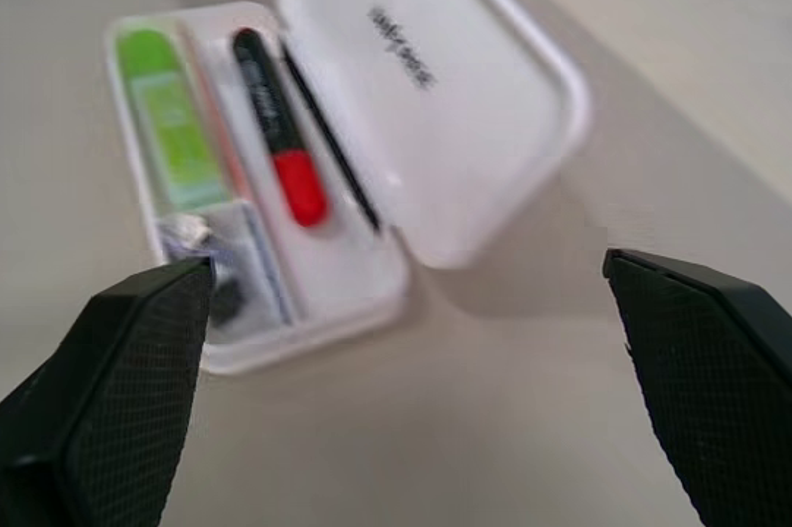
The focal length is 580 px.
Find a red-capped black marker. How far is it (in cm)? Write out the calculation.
Pixel: (293, 164)
Edges: (262, 133), (295, 121)
Apparent size = √((295 − 262)² + (133 − 121)²) = 35 px
Physical size ≈ 1.6 cm
Depth = focal length × physical size / apparent size = 580 × 1.6 / 35 = 26.5 cm
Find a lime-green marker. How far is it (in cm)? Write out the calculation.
Pixel: (150, 65)
Edges: (142, 128), (195, 108)
Apparent size = √((195 − 142)² + (128 − 108)²) = 57 px
Physical size ≈ 2.5 cm
Depth = focal length × physical size / apparent size = 580 × 2.5 / 57 = 25.4 cm
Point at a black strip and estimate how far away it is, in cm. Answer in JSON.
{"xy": [290, 62], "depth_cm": 29.8}
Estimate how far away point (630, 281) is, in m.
0.096
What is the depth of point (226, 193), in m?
0.238
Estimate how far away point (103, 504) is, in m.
0.061
